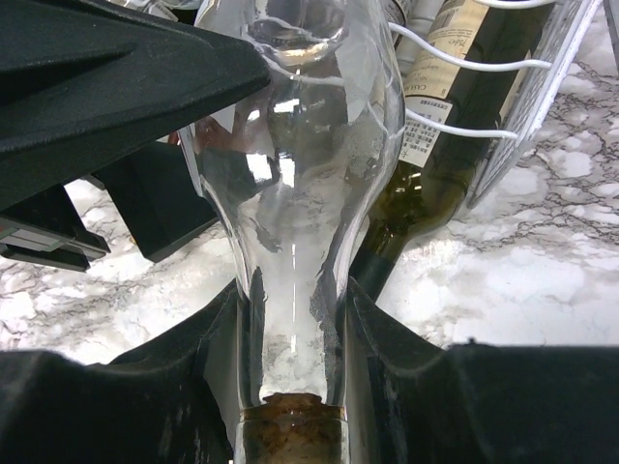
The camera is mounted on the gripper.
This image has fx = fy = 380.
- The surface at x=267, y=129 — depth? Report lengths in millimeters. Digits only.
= 108
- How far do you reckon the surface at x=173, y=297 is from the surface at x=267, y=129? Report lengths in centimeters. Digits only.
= 27.7
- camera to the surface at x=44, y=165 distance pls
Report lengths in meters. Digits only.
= 0.086
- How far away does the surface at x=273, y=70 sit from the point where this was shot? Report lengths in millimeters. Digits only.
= 109
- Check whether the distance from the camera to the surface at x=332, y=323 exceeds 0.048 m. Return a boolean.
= true
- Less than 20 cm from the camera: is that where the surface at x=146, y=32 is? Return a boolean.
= true
